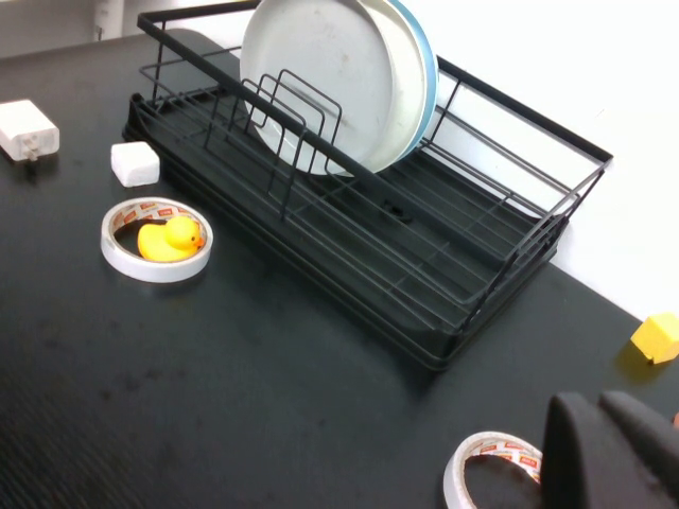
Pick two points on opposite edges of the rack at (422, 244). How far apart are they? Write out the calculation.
Physical size ≈ 46.3 cm
Edge pixels: (139, 26), (535, 270)
Size in the image = √((535 − 139)² + (270 − 26)²) = 465 px
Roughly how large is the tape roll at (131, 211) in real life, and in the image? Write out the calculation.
Physical size ≈ 9.0 cm
Edge pixels: (101, 240), (212, 240)
Size in the image = 212 − 101 = 111 px
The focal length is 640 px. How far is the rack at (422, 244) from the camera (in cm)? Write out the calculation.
Distance from the camera = focal length × physical size / size in the image = 640 × 46.3 / 465 = 63.7 cm
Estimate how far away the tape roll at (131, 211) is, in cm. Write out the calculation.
Distance from the camera = focal length × physical size / size in the image = 640 × 9.0 / 111 = 51.9 cm
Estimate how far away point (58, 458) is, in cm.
39.9
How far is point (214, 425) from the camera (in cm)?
44.9
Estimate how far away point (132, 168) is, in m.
0.606
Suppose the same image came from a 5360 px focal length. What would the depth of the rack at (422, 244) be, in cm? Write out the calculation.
Distance from the camera = focal length × physical size / size in the image = 5360 × 46.3 / 465 = 533.7 cm
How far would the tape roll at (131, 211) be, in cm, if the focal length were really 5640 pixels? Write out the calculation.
Distance from the camera = focal length × physical size / size in the image = 5640 × 9.0 / 111 = 457.3 cm
